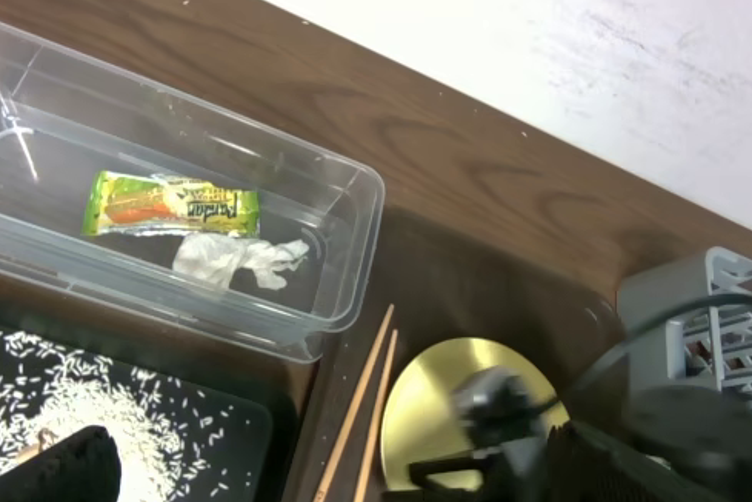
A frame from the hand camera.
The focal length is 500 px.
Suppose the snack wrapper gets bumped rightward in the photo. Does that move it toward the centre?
Yes.

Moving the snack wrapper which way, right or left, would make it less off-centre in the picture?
Right.

